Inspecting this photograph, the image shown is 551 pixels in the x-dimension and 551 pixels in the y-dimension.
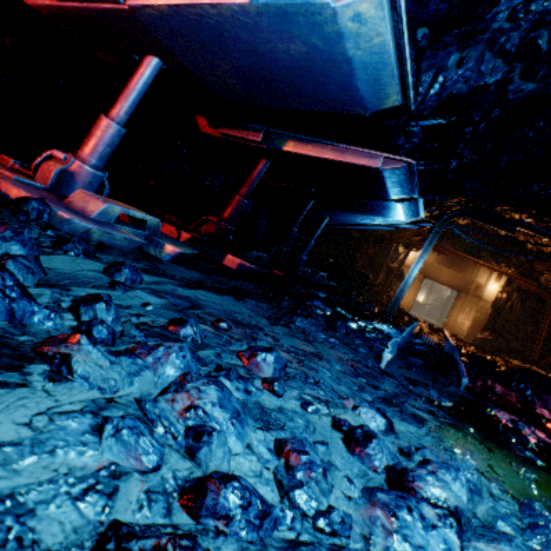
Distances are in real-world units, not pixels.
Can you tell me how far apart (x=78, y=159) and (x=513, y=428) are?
15.5ft

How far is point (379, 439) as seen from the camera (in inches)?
75.5

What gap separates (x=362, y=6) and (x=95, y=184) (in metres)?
2.77

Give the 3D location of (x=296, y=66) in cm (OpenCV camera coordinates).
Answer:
(16, -167, 337)

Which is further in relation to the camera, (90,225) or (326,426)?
(90,225)

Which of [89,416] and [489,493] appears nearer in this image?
[89,416]

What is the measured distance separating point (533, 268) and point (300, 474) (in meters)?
18.7

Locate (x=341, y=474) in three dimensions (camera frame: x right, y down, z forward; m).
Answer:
(0.23, 0.67, 1.61)

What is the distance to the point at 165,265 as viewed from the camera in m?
3.79

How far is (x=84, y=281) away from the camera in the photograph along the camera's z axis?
2.31 metres

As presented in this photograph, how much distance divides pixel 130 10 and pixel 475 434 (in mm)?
4108

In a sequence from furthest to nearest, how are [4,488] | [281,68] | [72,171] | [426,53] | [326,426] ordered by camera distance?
[426,53] > [72,171] > [281,68] > [326,426] > [4,488]

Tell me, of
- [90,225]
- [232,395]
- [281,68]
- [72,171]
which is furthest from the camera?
[72,171]

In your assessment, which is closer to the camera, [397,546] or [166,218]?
[397,546]

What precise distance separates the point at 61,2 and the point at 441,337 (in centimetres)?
1324

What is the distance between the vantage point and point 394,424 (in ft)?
8.53

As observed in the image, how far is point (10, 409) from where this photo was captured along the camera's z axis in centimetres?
105

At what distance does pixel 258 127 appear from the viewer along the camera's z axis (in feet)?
18.5

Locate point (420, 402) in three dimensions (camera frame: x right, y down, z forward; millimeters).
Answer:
(1102, 947, 3503)

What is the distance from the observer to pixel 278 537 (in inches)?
46.8

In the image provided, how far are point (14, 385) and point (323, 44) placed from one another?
2.83 m

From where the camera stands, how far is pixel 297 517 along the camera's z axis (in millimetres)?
1278

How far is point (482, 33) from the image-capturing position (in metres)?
4.00
